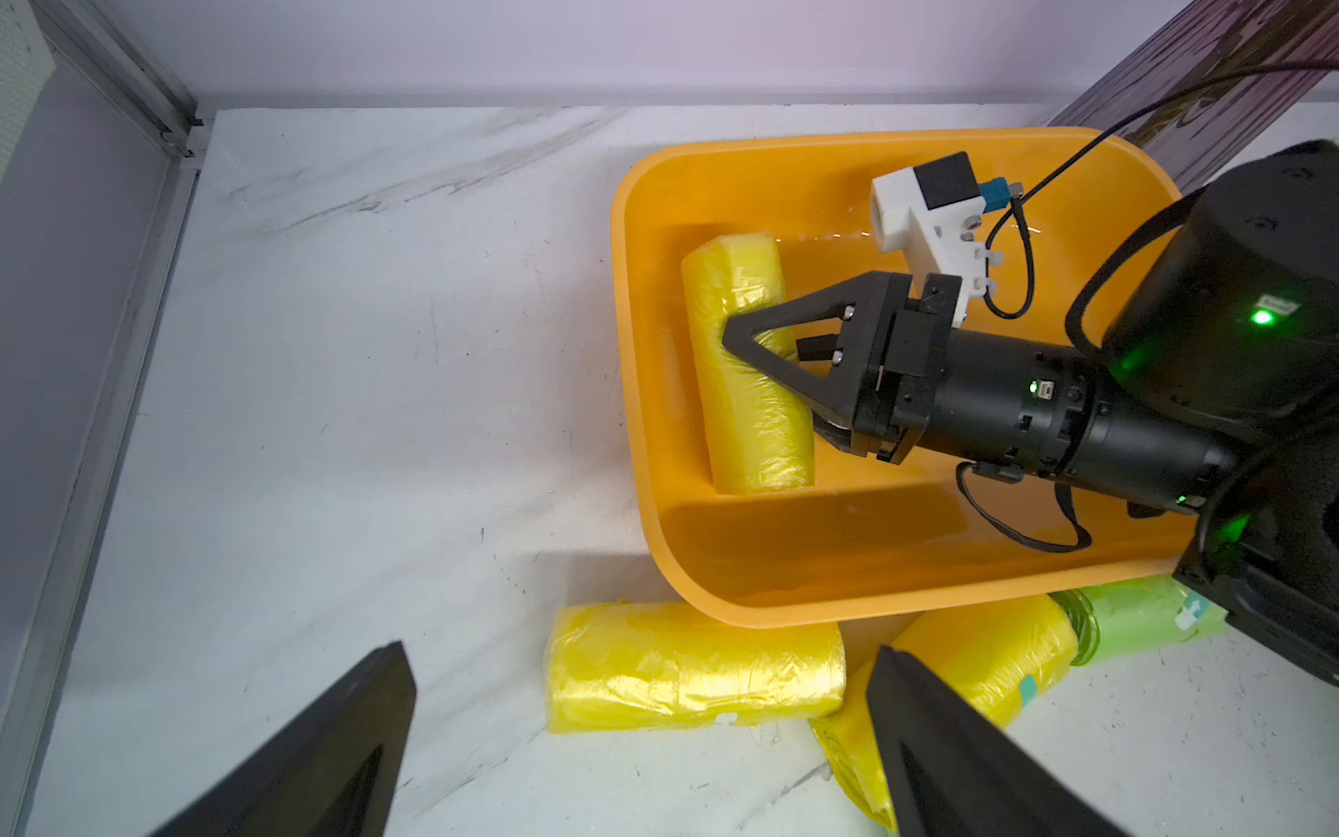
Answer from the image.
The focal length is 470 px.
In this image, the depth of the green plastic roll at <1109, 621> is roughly 226 mm.
